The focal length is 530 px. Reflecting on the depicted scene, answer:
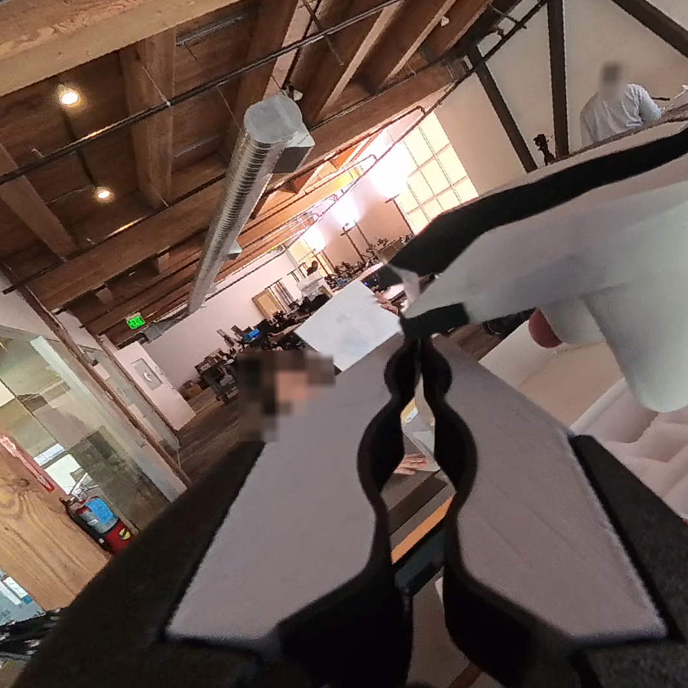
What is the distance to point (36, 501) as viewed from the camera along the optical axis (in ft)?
7.558

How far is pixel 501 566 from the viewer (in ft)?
0.220

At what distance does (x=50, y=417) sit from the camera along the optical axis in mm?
4146

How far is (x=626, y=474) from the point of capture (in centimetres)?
7.9

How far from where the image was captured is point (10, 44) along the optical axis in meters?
2.384

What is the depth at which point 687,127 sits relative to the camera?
0.138m

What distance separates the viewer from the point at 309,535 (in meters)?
0.076

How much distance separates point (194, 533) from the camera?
0.078m
